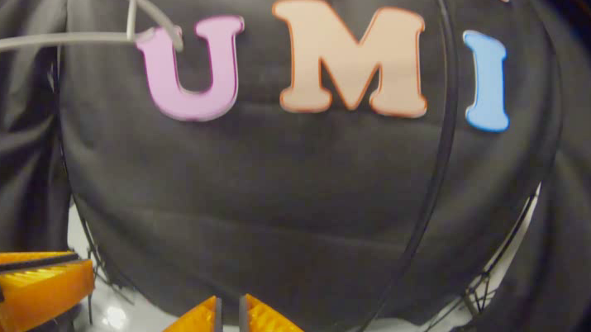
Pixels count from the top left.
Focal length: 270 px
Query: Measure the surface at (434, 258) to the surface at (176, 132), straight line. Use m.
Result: 0.945 metres.
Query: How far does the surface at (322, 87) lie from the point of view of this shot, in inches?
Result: 22.9 inches.
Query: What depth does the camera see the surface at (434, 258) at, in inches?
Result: 30.8 inches.
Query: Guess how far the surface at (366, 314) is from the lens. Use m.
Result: 0.844 metres.
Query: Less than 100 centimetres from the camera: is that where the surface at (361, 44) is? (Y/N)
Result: Y.
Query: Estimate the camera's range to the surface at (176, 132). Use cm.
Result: 63.9 centimetres.
